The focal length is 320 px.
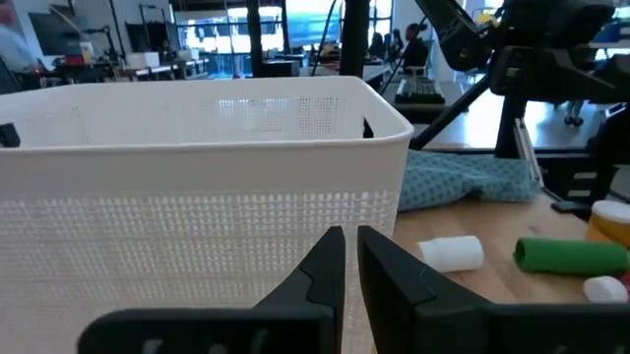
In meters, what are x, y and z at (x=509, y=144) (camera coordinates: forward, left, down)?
(0.647, -0.393, -0.075)

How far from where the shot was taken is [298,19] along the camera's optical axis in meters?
3.926

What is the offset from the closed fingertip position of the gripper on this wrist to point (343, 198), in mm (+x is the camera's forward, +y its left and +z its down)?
(37, -2, -11)

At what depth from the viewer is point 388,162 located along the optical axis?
0.459 feet

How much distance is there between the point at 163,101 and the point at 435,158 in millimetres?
450

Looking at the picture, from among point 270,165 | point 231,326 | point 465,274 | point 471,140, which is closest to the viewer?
point 231,326

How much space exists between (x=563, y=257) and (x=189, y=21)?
4.994 meters

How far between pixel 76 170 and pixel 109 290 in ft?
0.241

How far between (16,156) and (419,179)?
468 mm

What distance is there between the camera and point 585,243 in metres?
0.362

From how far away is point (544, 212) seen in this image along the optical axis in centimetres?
49.4

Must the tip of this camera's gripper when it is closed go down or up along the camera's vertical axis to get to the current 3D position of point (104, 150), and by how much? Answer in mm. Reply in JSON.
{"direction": "up", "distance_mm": 32}

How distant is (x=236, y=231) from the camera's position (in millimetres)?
154

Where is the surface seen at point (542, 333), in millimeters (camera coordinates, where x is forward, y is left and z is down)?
(36, -25, 17)

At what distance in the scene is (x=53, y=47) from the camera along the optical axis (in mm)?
3227

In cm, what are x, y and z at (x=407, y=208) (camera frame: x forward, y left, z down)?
(49.9, -14.0, 4.5)

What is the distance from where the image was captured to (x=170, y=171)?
13.9 cm

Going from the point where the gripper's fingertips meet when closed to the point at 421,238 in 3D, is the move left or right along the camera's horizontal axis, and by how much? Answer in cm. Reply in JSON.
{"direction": "right", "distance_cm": 13.5}

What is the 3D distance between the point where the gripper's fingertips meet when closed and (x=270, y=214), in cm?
5.2

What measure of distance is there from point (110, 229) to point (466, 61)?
1.673ft

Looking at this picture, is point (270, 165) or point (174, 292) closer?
point (270, 165)

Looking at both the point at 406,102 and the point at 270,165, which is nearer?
the point at 270,165

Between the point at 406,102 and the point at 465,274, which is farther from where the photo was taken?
the point at 406,102

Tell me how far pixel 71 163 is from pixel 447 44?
510 millimetres

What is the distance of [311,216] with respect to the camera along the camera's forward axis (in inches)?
5.95

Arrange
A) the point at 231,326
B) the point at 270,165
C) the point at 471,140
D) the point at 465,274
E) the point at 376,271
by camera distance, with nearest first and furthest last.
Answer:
1. the point at 231,326
2. the point at 376,271
3. the point at 270,165
4. the point at 465,274
5. the point at 471,140

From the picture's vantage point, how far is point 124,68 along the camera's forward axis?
3548mm
